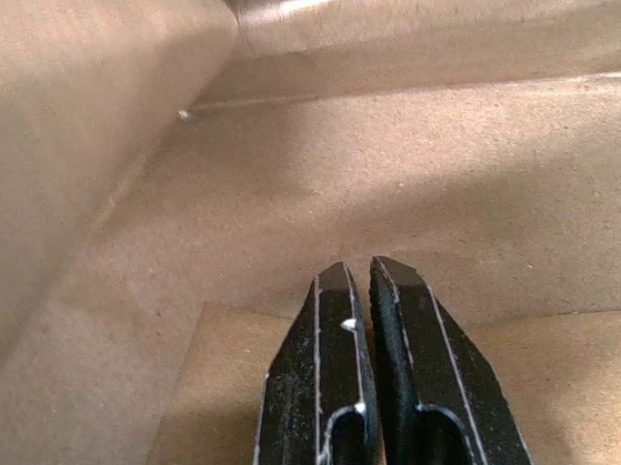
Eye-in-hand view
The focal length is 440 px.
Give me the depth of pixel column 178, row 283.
Approx. 11.4 cm
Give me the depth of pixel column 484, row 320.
Approx. 9.7 cm
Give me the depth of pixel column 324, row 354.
Approx. 6.9 cm
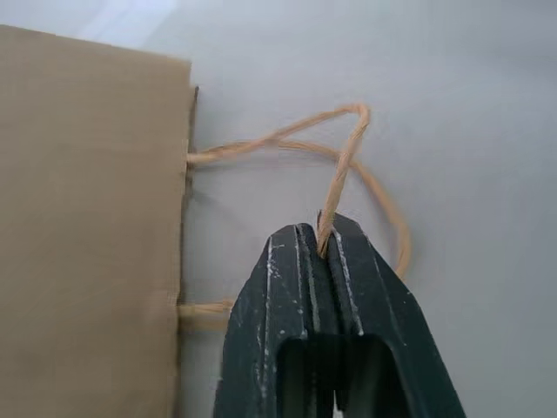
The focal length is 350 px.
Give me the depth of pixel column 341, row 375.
Approx. 6.1 cm
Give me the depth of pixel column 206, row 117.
Approx. 17.7 cm
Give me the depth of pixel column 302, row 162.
Approx. 15.4 cm
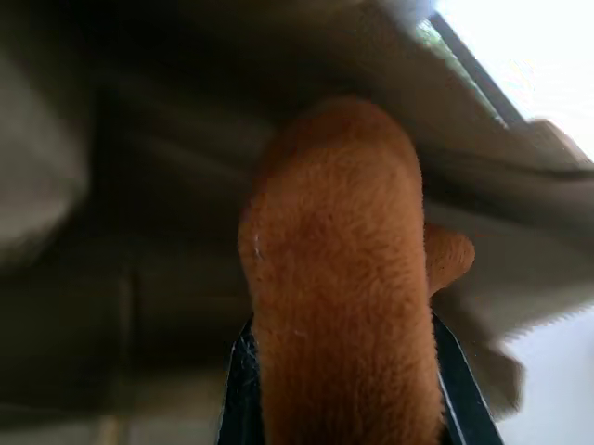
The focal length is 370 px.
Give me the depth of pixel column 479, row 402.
Approx. 5.8 cm
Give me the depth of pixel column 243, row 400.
Approx. 5.7 cm
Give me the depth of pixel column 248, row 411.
Approx. 5.6 cm
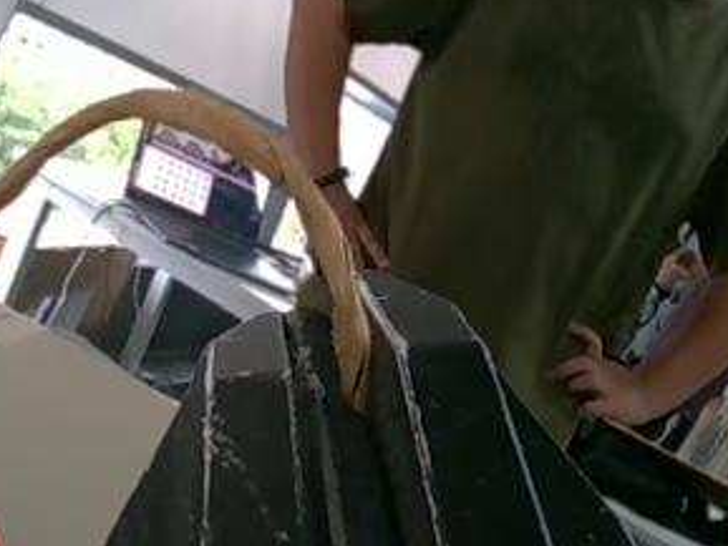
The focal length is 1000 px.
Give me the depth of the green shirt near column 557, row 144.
Approx. 114.7 cm
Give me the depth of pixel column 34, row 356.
Approx. 68.1 cm
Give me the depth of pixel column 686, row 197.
Approx. 121.4 cm
